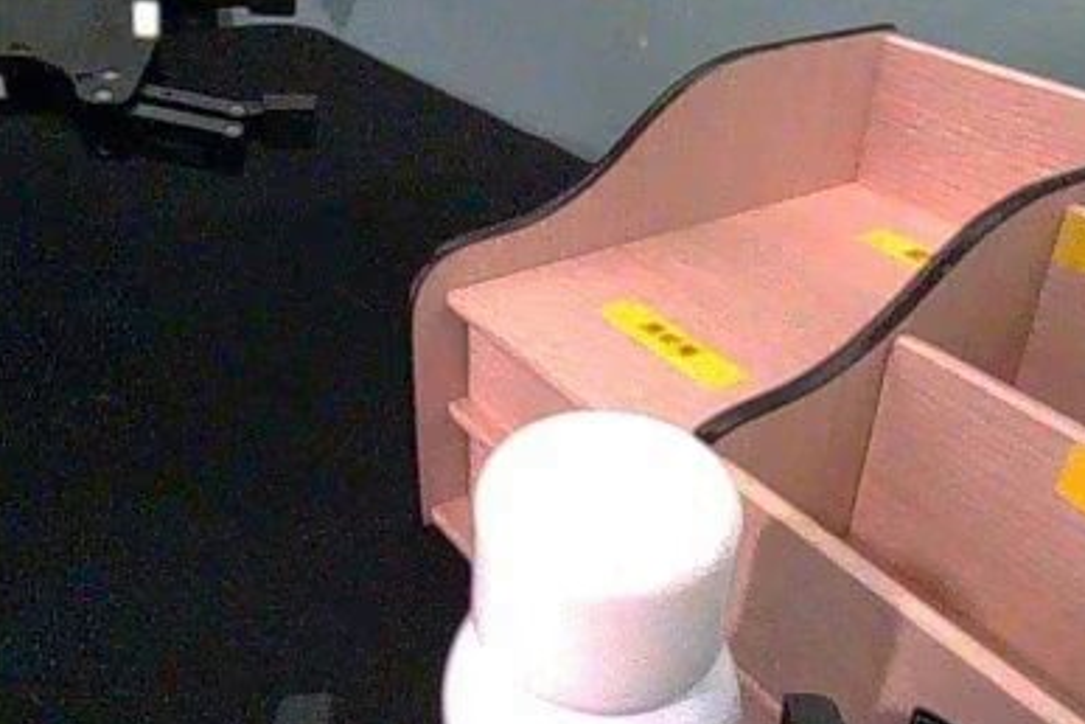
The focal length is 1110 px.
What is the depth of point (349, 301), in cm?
49.3
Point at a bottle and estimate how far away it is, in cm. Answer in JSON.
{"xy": [590, 674], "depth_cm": 14.0}
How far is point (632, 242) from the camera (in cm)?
35.1
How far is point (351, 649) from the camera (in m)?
0.315
